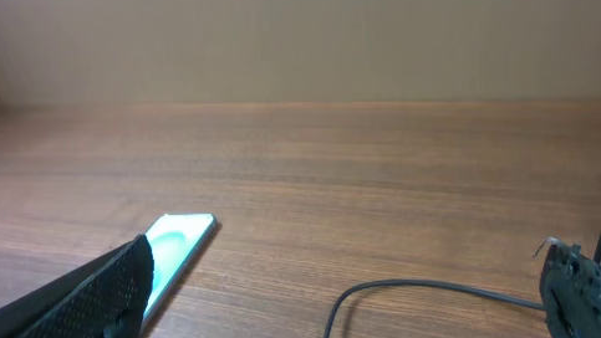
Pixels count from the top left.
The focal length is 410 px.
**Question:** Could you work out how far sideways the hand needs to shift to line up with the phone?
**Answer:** left: 0.168 m

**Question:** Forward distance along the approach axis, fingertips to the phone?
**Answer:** around 0.240 m

